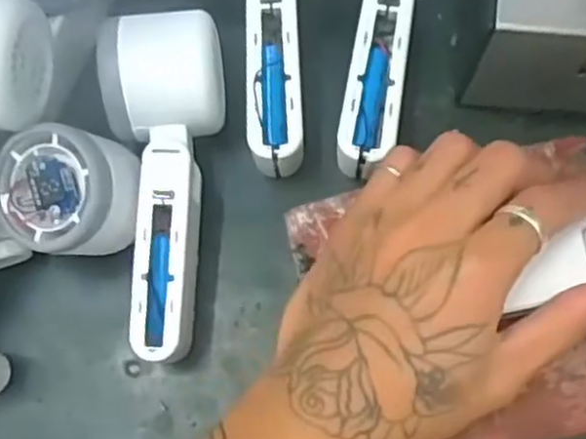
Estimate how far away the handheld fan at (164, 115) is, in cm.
34.5
